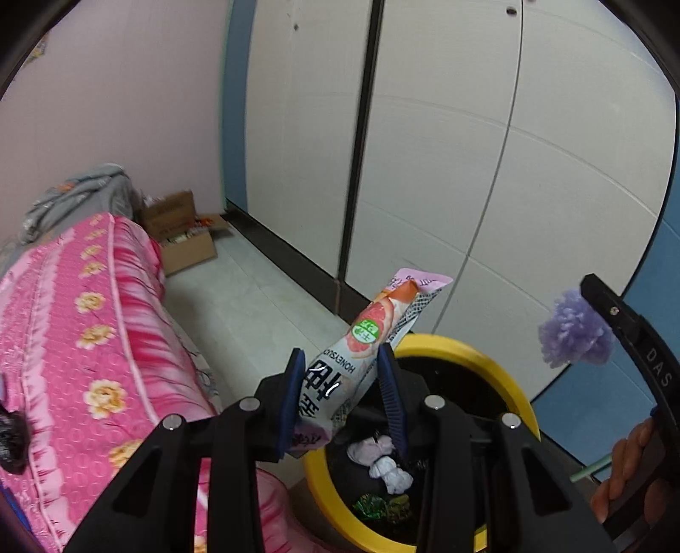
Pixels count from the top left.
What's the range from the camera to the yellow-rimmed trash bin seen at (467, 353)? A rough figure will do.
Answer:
From the lens, the yellow-rimmed trash bin seen at (467, 353) is about 0.30 m away.
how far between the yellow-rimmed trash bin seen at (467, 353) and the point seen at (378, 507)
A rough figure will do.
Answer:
The yellow-rimmed trash bin seen at (467, 353) and the point seen at (378, 507) are 0.29 m apart.
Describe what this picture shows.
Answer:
A gripper holds a printed wrapper over a black bin with a yellow rim, beside a bed with a pink floral cover and pale wardrobe doors.
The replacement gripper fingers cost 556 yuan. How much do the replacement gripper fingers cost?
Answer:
556 yuan
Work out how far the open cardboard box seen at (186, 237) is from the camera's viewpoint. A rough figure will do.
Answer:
Relative to the camera, the open cardboard box seen at (186, 237) sits at a depth of 1.20 m.
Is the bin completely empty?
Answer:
No, there are crumpled white and green items inside it.
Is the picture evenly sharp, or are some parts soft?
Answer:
The picture is somewhat soft overall, with the background less crisp than the packet in the gripper.
